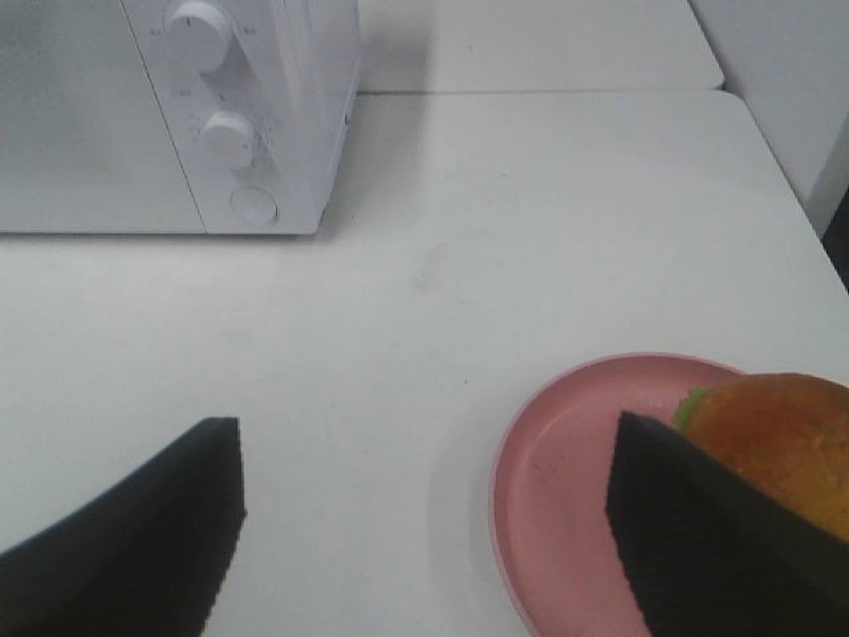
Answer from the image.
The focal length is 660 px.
quick one: does the burger at (783, 430) have to move left or right to line up with the gripper? Answer: left
which way would the round pink plate at (564, 493) have to go, left or right, to be in the middle of the frame horizontally? Answer: left
